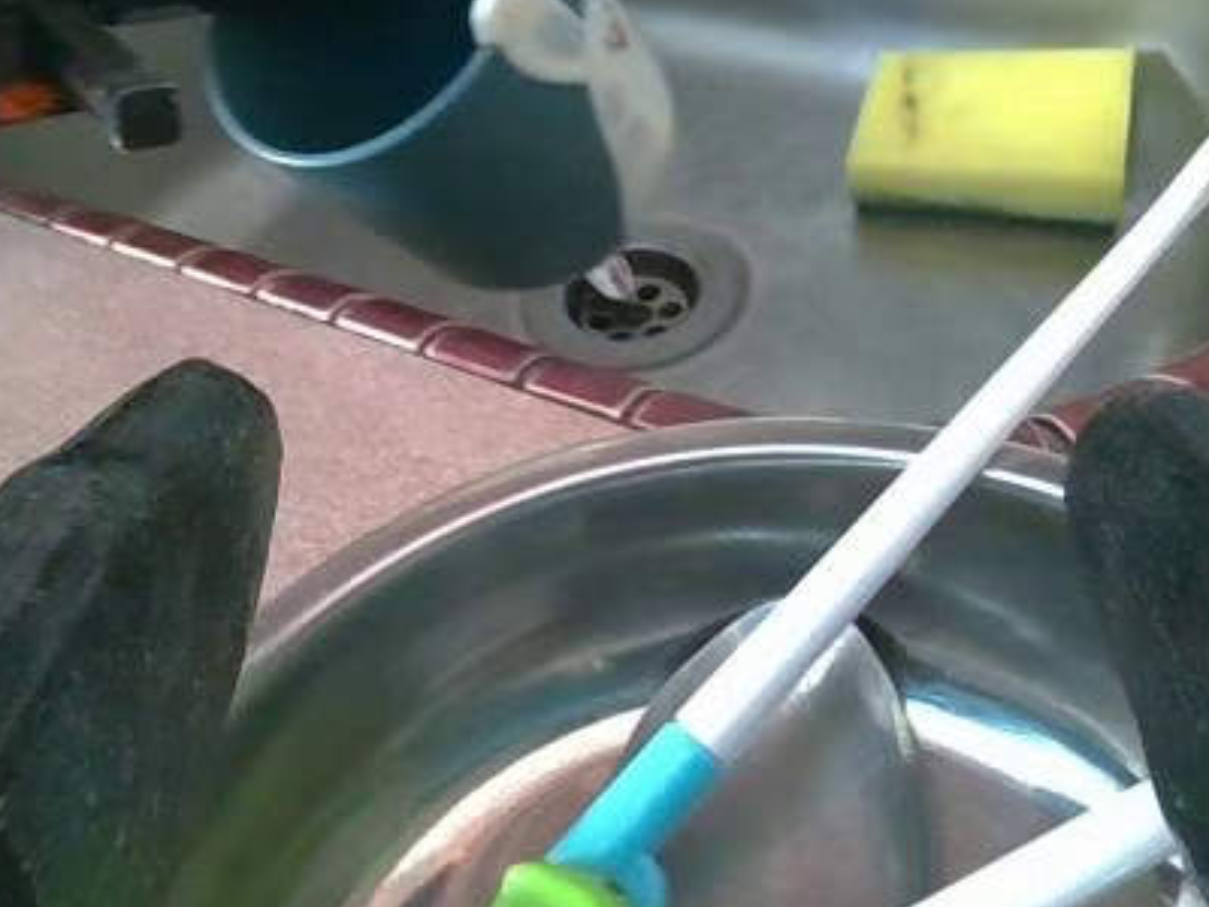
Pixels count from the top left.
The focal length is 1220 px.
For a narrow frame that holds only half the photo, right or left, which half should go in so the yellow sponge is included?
Right
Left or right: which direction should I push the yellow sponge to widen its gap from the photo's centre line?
Right
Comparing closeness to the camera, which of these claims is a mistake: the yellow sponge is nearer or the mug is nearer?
The yellow sponge is nearer
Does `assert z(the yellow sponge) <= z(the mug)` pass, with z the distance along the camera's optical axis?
No
